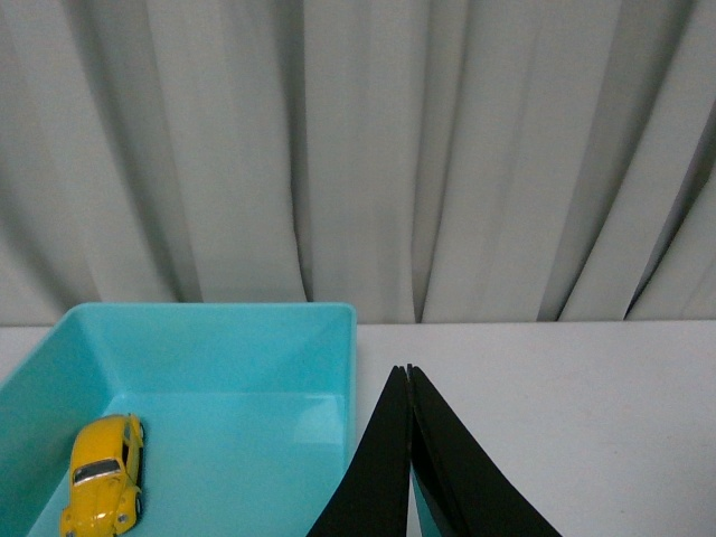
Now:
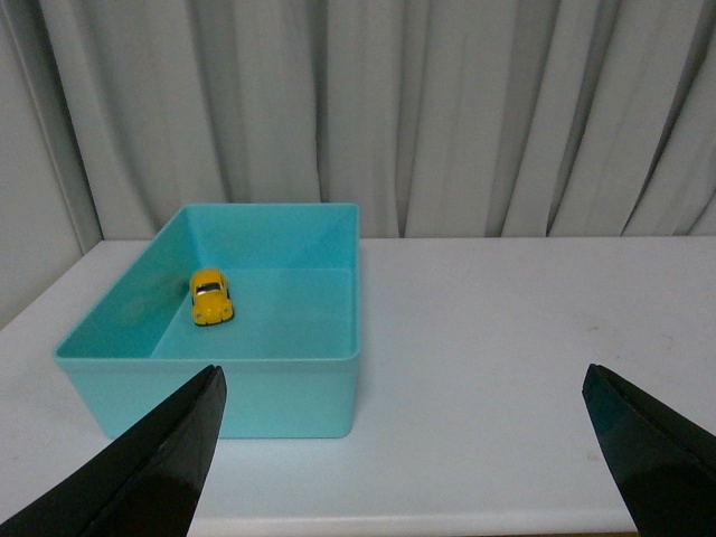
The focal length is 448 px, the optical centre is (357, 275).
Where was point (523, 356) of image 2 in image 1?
[536, 364]
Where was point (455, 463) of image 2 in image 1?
hidden
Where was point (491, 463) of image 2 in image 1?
hidden
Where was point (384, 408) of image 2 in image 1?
hidden
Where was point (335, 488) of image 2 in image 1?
hidden
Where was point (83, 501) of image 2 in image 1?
on the gripper
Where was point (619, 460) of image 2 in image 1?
on the gripper
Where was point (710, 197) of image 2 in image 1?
out of view
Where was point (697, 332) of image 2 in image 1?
out of view
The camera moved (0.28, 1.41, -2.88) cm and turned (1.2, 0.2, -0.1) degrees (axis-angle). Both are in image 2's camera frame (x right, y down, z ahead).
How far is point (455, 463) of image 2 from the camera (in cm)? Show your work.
In image 1: hidden, so can't triangulate
Estimated depth ≈ 37.7 cm
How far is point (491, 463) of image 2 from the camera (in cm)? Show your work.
In image 1: hidden, so can't triangulate
Estimated depth ≈ 37.7 cm
